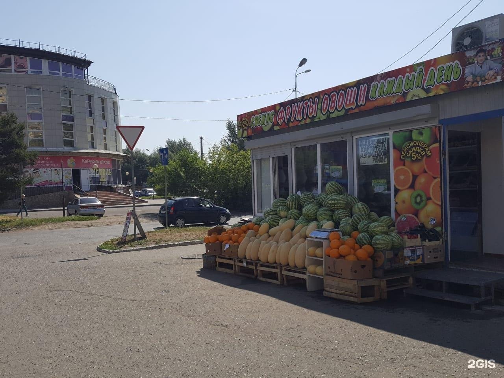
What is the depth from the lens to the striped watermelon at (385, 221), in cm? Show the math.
Edges: (378, 217), (394, 226)
Real size across the view ≈ 36.6 cm
Size in the image = √((394 - 378)² + (226 - 217)²) = 18 px
Focal length ≈ 450 px
Distance = focal length × real size / size in the image = 450 × 36.6 / 18 = 915.0 cm
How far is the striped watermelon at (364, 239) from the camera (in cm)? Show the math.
Edges: (356, 239), (371, 239)
Real size across the view ≈ 27.4 cm
Size in the image = 371 - 356 = 15 px
Distance = focal length × real size / size in the image = 450 × 27.4 / 15 = 822.0 cm
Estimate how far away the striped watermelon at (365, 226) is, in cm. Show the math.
Edges: (358, 231), (371, 220)
Real size across the view ≈ 31.9 cm
Size in the image = √((371 - 358)² + (231 - 220)²) = 17 px
Distance = focal length × real size / size in the image = 450 × 31.9 / 17 = 844.4 cm
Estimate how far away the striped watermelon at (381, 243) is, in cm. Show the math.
Edges: (371, 242), (392, 242)
Real size across the view ≈ 35.8 cm
Size in the image = 392 - 371 = 21 px
Distance = focal length × real size / size in the image = 450 × 35.8 / 21 = 767.1 cm
